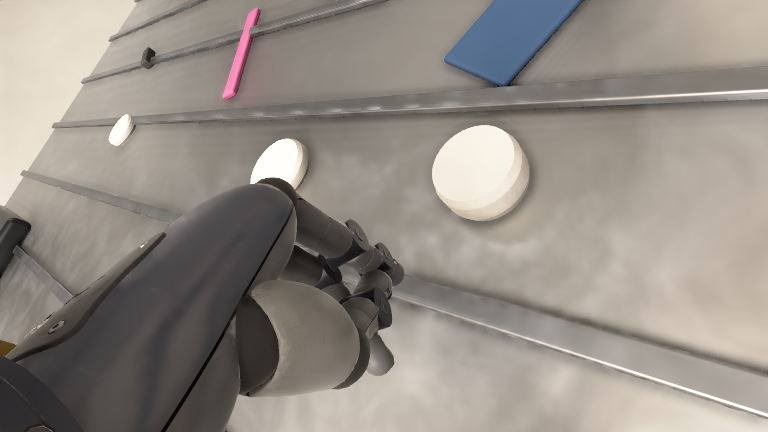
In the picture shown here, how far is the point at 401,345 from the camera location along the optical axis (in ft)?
0.828

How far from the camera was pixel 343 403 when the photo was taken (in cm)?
25.8

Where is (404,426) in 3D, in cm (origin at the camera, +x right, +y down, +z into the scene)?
(1.1, 11.6, 23.0)

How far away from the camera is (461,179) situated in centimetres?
24.5

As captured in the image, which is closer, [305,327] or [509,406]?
[305,327]

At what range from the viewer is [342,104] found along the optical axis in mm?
383

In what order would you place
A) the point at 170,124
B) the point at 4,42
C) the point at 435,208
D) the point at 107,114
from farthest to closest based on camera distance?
the point at 4,42
the point at 107,114
the point at 170,124
the point at 435,208

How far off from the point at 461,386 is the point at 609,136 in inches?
6.35

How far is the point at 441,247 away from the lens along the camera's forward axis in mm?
266

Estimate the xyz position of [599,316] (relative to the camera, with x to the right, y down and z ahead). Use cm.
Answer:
(10.3, 4.8, 20.0)

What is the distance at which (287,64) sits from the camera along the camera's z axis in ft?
1.634

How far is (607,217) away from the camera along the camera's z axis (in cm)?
21.7

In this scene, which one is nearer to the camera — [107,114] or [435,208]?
[435,208]

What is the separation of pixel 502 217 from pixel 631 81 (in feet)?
0.338

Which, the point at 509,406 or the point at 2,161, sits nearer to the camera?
the point at 509,406

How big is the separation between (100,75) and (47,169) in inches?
10.22

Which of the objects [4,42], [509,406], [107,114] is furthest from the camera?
[4,42]

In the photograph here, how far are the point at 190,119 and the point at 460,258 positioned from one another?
47.5cm

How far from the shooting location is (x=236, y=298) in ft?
0.305

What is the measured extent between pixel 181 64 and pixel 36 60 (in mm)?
1276

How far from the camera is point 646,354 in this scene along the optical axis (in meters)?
0.176

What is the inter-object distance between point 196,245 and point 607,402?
0.183 metres

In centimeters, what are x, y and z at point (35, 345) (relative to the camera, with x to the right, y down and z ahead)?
(-6.2, 2.3, 7.5)
